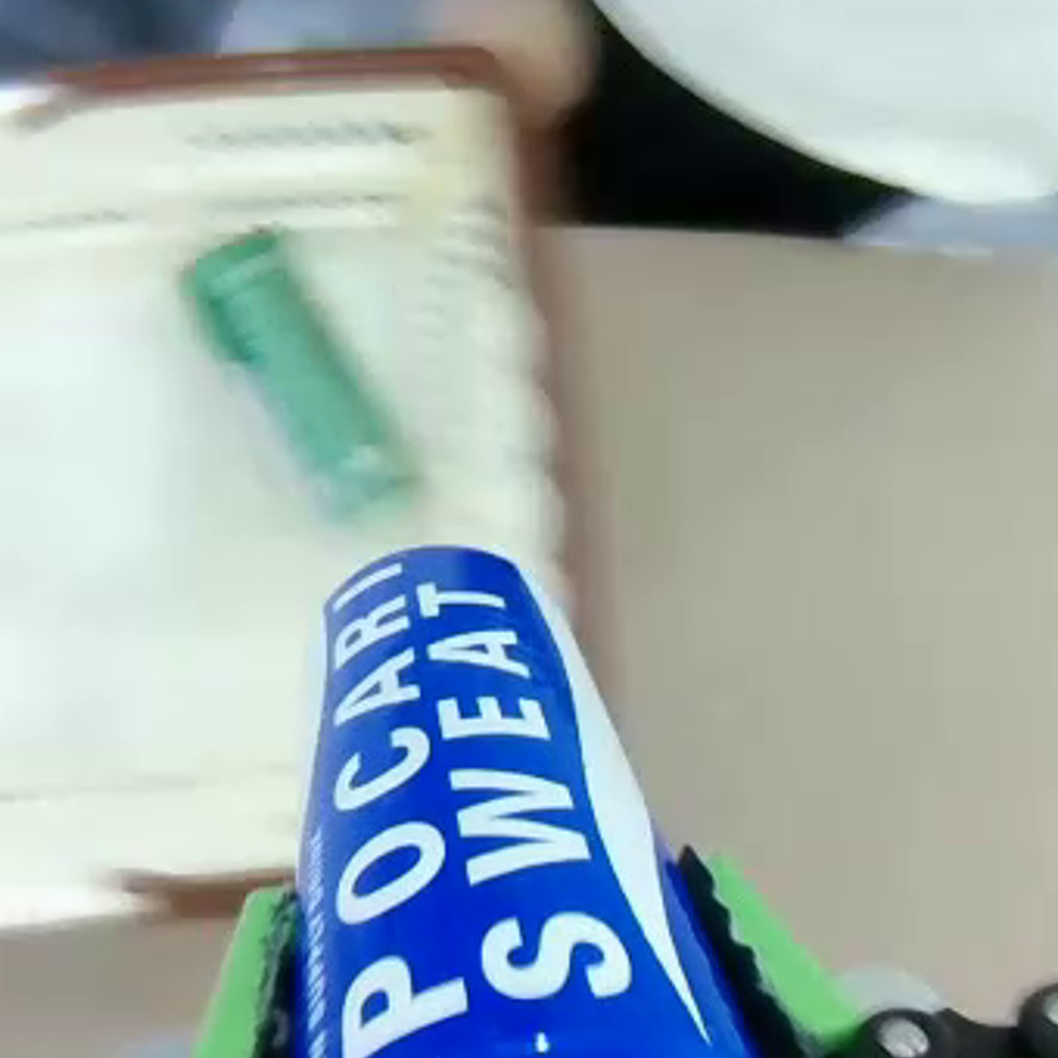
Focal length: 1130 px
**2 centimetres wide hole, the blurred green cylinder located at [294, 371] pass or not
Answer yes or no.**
no

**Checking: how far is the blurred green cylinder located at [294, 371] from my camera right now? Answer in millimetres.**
460 millimetres

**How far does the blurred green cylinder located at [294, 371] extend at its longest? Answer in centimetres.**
13.0 centimetres

